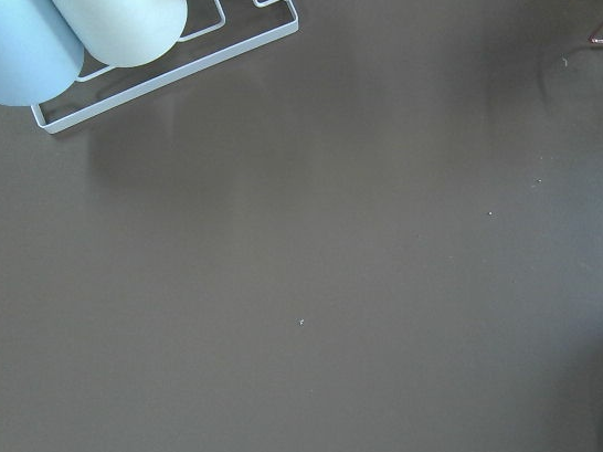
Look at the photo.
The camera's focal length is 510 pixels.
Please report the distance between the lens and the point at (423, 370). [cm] About 38 cm
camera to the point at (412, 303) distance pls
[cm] About 39 cm
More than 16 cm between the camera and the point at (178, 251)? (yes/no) Yes
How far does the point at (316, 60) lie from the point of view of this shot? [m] About 0.43 m
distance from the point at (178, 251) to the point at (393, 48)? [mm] About 241 mm
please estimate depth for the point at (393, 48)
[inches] About 17 in
